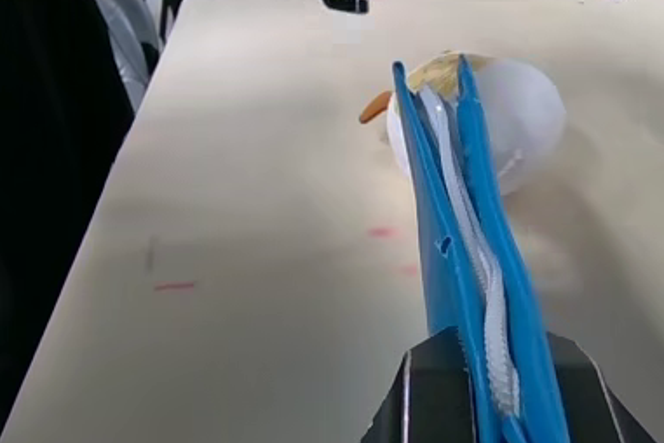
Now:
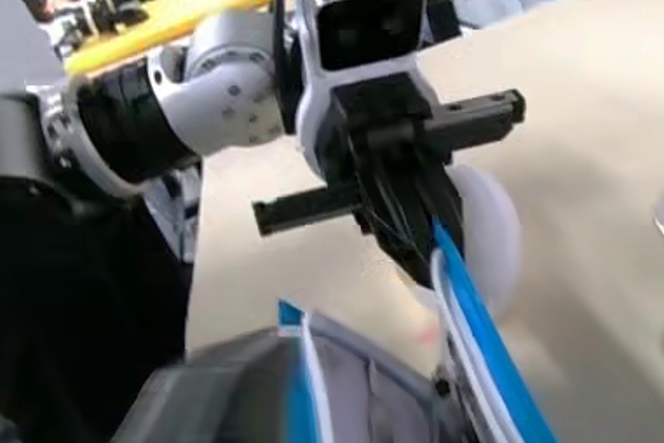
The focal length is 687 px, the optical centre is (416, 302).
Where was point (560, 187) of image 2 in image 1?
[573, 108]
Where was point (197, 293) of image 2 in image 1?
[139, 139]
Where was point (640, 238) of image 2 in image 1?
[655, 175]
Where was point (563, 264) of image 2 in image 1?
[563, 185]
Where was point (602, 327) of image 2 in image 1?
[595, 258]
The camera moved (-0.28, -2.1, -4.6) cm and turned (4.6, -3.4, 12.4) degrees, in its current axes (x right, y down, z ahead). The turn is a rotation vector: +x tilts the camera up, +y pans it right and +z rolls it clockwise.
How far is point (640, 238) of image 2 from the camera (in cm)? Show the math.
Match in image 1: (655, 175)
Lens distortion: small
Corrected for the turn = (655, 175) rotated by (-4.6, 3.4, -12.4) degrees = (670, 176)
Disparity in y = 176 − 238 = -62 px
Pixels from centre = 176 − 302 = -126 px
Depth = (focal length × move down − pixels from centre × move ahead) / disparity = (687 × (-2.1) − (-126) × (-4.6)) / (-62) = (-1442.7 − 579.6) / (-62) = -2022.3 / (-62) = 32.6 cm
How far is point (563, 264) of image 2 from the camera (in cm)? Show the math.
Match in image 1: (563, 185)
Lens distortion: small
Corrected for the turn = (563, 185) rotated by (-4.6, 3.4, -12.4) degrees = (581, 206)
Disparity in y = 206 − 264 = -58 px
Pixels from centre = 206 − 302 = -96 px
Depth = (focal length × move down − pixels from centre × move ahead) / disparity = (687 × (-2.1) − (-96) × (-4.6)) / (-58) = (-1442.7 − 441.6) / (-58) = -1884.3 / (-58) = 32.5 cm
